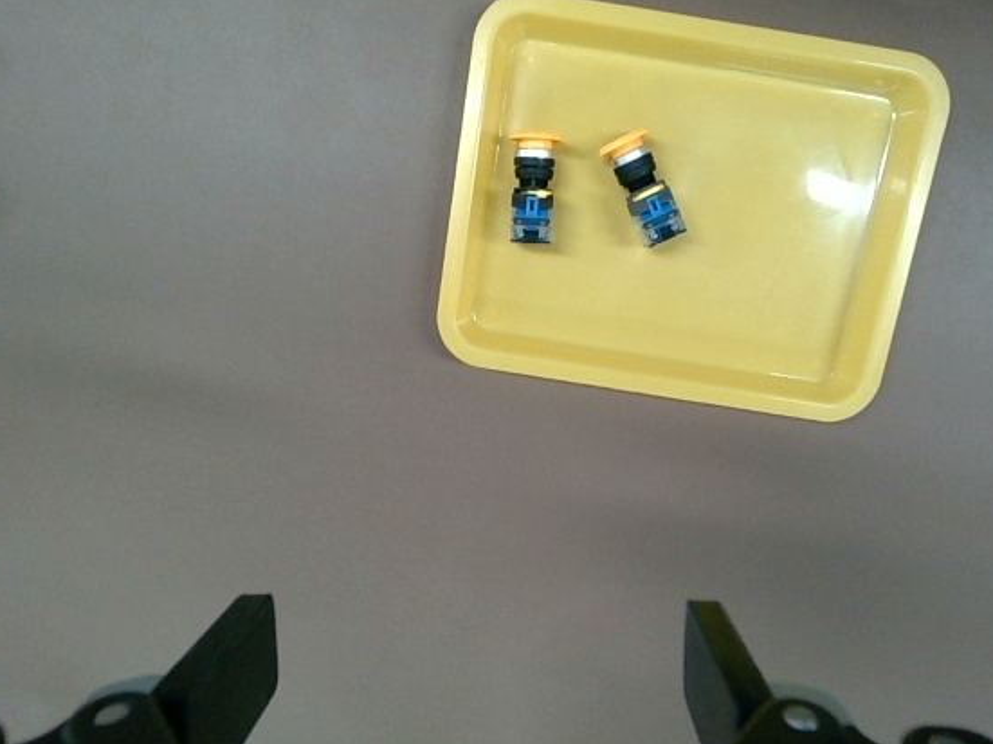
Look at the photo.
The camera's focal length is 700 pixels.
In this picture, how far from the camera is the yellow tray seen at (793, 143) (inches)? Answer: 20.1 inches
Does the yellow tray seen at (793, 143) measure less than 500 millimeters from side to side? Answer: Yes
